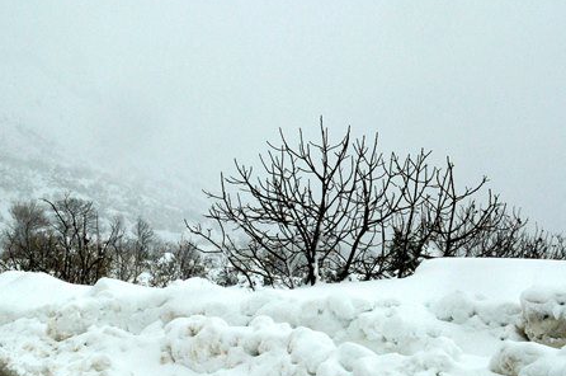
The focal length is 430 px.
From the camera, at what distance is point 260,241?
25.0 ft

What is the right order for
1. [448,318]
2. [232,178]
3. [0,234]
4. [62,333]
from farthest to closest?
[0,234] → [232,178] → [62,333] → [448,318]

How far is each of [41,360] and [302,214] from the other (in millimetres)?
4641

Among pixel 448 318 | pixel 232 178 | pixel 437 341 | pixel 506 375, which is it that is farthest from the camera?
pixel 232 178

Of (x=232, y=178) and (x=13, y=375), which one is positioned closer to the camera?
(x=13, y=375)

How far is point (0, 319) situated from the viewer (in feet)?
19.8

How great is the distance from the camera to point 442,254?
10.2 m

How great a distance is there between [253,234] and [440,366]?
4931 mm

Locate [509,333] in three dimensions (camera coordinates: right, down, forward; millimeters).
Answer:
(1951, 1286, 4162)

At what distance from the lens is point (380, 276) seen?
28.7 feet

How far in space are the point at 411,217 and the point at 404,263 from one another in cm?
120

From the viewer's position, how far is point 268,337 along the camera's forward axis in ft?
13.6

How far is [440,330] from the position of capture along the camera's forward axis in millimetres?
4216

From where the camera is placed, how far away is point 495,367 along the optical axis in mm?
2864

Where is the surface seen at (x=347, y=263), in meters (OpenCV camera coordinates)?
(1.08, 1.36, 8.01)

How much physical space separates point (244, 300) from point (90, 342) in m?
1.97

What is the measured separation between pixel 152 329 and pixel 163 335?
1.15ft

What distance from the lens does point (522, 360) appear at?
2.74 m

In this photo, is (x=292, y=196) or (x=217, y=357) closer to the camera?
(x=217, y=357)

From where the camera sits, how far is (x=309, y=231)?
790 cm

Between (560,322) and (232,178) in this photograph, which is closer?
(560,322)

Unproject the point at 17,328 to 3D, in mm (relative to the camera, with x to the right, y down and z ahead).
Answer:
(-3834, 2030, 5710)

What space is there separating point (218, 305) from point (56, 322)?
2.40m
